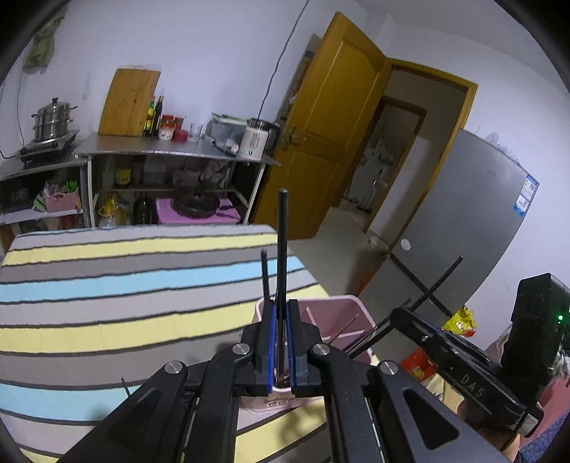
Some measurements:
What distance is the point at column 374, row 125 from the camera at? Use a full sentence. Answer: Seen from the camera, the point at column 374, row 125 lies at a depth of 275.4 cm.
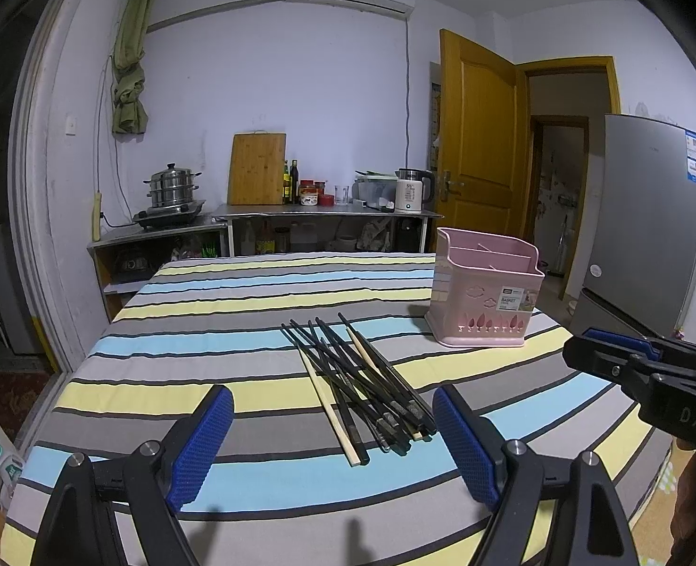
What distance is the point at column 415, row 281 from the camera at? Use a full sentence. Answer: Seen from the camera, the point at column 415, row 281 lies at a depth of 58.1 cm.
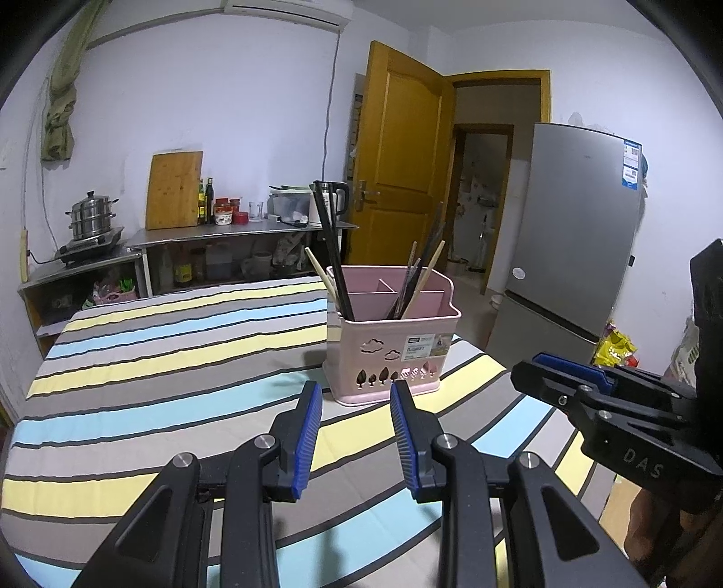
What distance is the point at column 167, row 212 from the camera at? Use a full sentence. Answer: Seen from the camera, the point at column 167, row 212 lies at a depth of 117.9 cm.
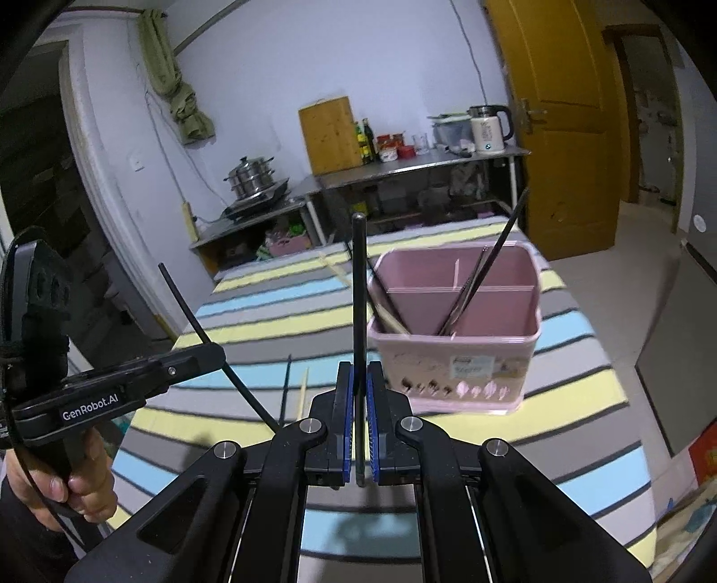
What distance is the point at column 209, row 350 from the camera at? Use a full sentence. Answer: Seen from the camera, the point at column 209, row 350 lies at a depth of 15.4 cm.
